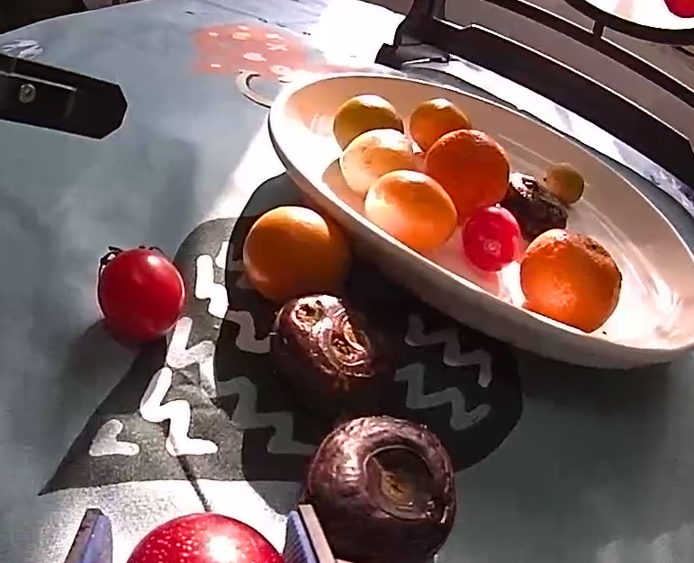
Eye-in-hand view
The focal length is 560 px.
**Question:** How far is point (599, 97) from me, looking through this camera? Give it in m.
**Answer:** About 0.483 metres

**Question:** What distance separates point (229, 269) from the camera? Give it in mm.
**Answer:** About 220 millimetres

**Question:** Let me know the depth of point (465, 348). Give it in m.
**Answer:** About 0.213 metres

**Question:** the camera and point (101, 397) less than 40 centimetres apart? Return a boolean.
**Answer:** True

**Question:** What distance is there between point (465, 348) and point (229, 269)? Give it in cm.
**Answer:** About 9.9 centimetres

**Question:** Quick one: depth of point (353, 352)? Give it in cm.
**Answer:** About 17.2 centimetres

